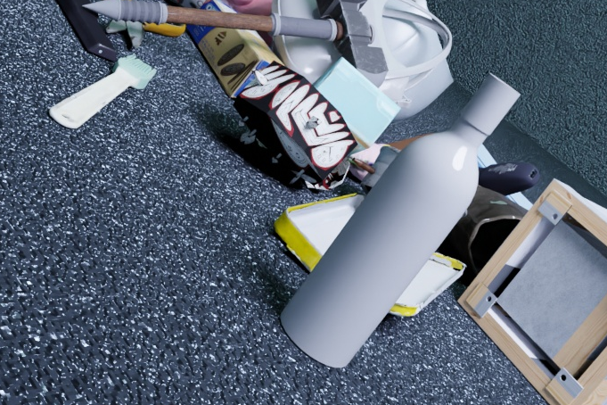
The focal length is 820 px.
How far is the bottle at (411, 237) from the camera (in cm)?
49.0
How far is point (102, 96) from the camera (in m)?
0.656
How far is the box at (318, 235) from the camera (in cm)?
67.9
